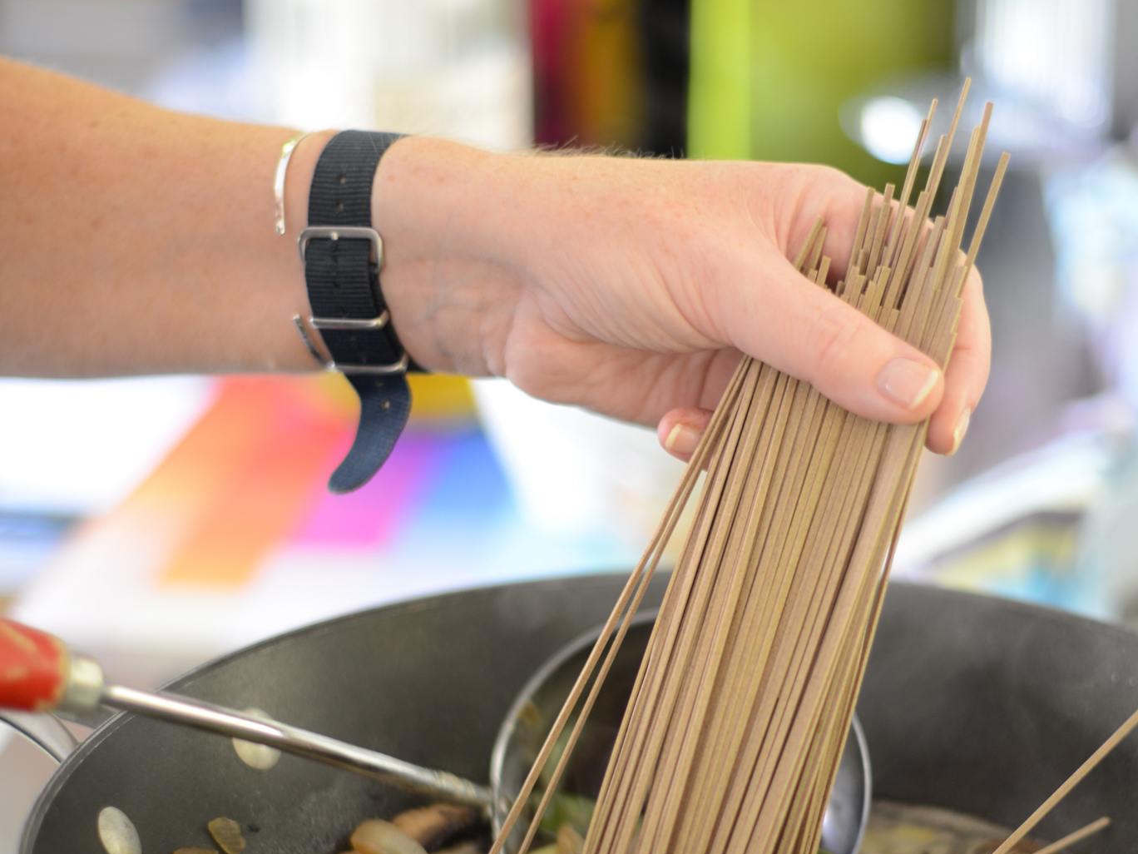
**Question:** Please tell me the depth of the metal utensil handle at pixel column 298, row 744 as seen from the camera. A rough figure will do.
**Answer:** 606 millimetres

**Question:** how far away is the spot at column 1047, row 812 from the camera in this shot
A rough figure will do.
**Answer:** 701 millimetres

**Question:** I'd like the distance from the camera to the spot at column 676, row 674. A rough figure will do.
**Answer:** 617 millimetres

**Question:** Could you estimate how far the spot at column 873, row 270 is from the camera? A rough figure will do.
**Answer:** 628 millimetres

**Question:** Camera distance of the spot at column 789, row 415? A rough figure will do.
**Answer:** 623 millimetres

